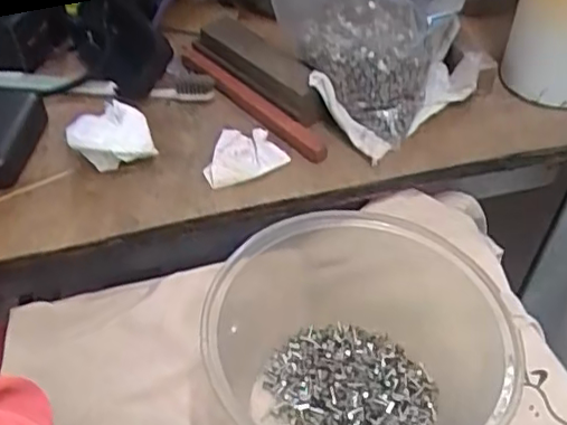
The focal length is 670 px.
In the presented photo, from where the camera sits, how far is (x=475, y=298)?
33.2 cm

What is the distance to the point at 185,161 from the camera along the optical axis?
0.45m

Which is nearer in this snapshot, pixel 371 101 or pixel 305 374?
pixel 305 374

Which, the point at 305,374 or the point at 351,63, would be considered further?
the point at 351,63

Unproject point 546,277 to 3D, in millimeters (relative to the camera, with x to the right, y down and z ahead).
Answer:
(222, 55, 573)

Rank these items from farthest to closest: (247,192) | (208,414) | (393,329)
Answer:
(247,192), (393,329), (208,414)

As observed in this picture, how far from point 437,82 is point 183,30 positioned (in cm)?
20.4

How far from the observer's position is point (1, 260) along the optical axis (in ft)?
1.28

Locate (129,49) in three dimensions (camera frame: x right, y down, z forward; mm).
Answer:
(-111, -117, 482)

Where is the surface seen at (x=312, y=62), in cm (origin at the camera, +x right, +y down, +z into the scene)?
(1.9, -10.1, 45.2)

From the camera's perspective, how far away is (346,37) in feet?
1.48

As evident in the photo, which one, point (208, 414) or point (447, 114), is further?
point (447, 114)

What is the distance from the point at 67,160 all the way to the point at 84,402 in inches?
6.71

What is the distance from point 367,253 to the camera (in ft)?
1.27

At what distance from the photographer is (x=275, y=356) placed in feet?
1.25

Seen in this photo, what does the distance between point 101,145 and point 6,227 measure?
76mm

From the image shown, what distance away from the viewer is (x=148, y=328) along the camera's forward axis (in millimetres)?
385

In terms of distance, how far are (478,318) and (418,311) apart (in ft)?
0.18

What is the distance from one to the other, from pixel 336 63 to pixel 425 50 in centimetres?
6.7

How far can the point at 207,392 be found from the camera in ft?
1.18

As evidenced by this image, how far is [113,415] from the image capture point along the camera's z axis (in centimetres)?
34.9

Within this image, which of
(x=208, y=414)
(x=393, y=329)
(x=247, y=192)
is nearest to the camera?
(x=208, y=414)

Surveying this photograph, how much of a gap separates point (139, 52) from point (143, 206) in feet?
0.41
